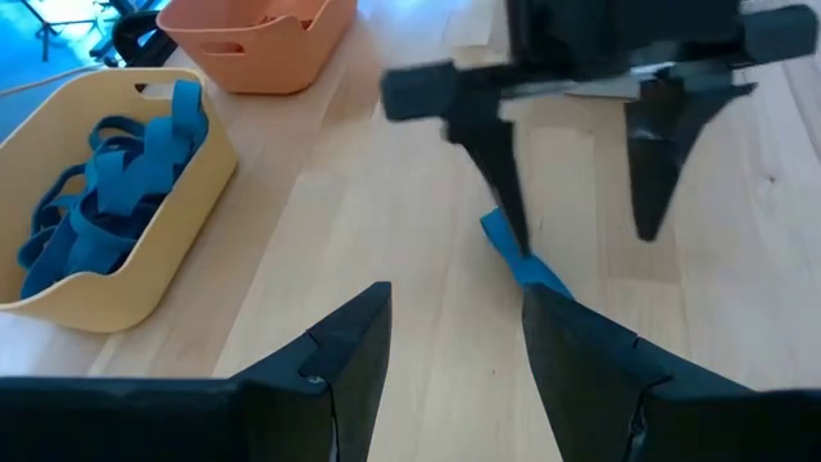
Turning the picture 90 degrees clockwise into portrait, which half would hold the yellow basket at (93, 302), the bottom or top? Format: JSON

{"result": "top"}

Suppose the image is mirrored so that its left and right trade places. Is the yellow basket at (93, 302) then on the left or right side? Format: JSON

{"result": "right"}

